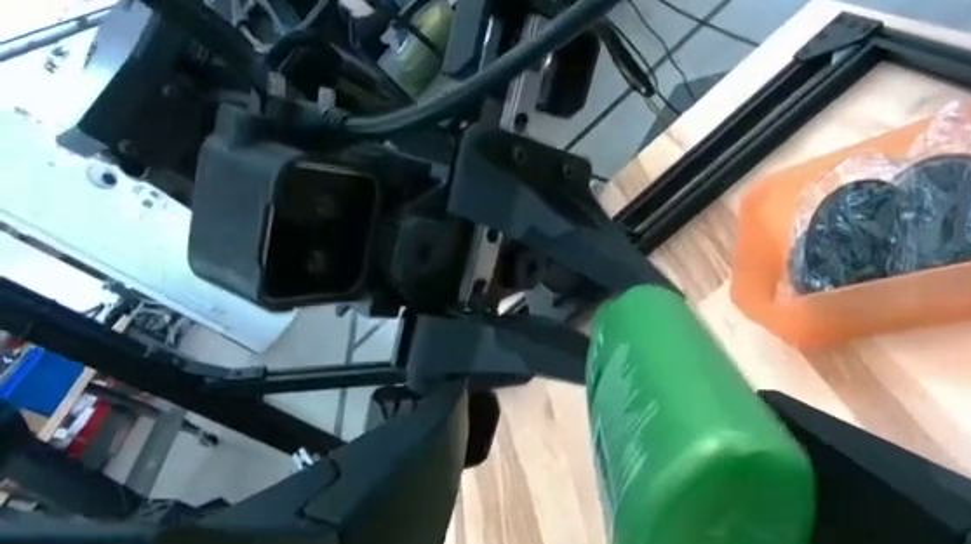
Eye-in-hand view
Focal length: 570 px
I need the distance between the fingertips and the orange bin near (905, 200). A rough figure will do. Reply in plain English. 14 inches.
